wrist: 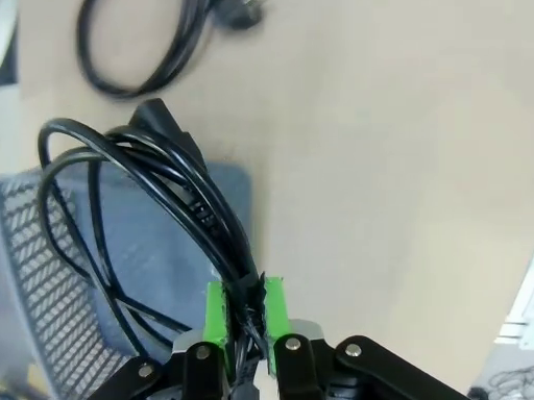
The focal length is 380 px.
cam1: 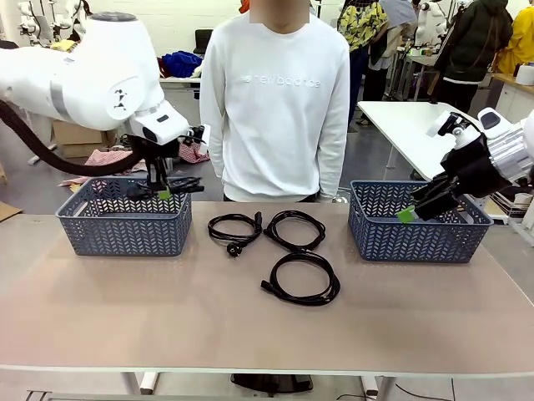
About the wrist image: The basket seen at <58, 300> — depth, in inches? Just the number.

14.6

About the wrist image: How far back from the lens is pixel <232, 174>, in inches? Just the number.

14.1

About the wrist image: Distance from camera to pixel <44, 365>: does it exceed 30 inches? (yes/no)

no

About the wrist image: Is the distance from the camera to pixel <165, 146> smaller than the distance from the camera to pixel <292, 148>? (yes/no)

yes

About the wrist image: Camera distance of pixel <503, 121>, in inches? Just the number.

11.9

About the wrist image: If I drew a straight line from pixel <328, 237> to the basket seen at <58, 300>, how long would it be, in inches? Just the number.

12.0

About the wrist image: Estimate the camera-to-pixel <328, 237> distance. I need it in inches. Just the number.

14.6

